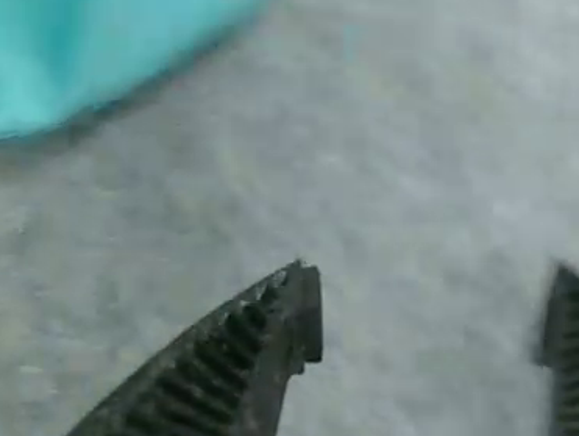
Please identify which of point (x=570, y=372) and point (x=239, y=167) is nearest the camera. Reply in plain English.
Measured from the camera, the closer of point (x=570, y=372) and point (x=239, y=167) is point (x=570, y=372).

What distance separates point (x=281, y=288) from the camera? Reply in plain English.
The distance between the camera and point (x=281, y=288) comes out to 12.3 centimeters.

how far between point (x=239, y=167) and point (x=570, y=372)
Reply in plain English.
Going straight from point (x=239, y=167) to point (x=570, y=372) covers 12.7 centimeters.

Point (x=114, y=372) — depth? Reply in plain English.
The distance between the lens and point (x=114, y=372) is 21.8 centimeters.

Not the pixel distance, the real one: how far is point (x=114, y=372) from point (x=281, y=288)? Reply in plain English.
Between point (x=114, y=372) and point (x=281, y=288), the distance is 11.2 centimeters.

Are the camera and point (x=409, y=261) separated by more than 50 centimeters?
no

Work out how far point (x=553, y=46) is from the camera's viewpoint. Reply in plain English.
Point (x=553, y=46) appears at a camera distance of 20.2 centimeters.

